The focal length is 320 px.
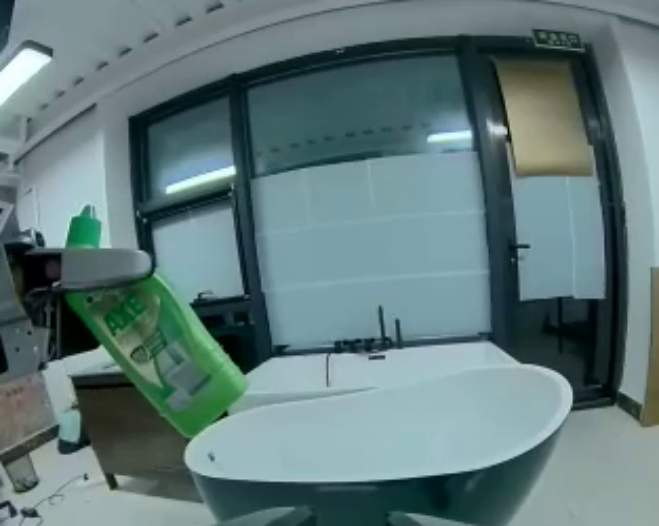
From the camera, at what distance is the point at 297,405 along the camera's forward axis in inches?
45.96

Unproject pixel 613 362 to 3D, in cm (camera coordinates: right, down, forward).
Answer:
(194.2, 54.9, 161.6)

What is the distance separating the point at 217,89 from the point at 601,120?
261.3cm

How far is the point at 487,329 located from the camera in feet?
6.12

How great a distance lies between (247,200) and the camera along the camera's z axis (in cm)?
218.4

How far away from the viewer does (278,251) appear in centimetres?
216.2

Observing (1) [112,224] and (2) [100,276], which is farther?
(1) [112,224]

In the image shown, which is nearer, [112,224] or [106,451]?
[106,451]

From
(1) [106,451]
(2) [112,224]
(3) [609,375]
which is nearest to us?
(1) [106,451]

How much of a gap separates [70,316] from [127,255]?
0.09 m

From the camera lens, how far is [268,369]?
5.729 feet

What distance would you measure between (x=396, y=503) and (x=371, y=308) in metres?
1.50

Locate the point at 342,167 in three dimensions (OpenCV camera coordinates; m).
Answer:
(0.076, -0.619, 2.107)

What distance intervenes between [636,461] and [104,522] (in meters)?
2.76

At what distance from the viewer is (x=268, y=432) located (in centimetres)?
111.9

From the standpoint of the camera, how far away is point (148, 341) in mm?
246

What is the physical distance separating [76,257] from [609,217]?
250.2cm

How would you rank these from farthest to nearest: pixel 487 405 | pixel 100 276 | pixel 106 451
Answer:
pixel 106 451 → pixel 487 405 → pixel 100 276

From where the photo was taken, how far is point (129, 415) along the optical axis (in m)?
1.28

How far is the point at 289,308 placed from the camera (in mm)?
2124

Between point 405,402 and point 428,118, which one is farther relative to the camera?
point 428,118

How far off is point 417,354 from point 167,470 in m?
1.51

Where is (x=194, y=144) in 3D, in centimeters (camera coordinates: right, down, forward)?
(-99.0, -91.7, 236.5)
